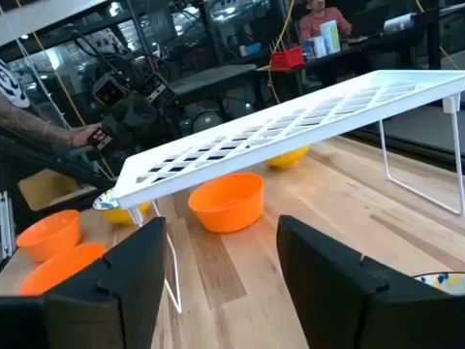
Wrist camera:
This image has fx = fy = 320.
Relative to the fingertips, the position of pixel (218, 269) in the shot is lower.
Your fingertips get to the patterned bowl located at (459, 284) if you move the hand 0.170 metres to the right, 0.089 metres down and 0.078 metres forward.
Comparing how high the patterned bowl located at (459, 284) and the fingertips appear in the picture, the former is lower.
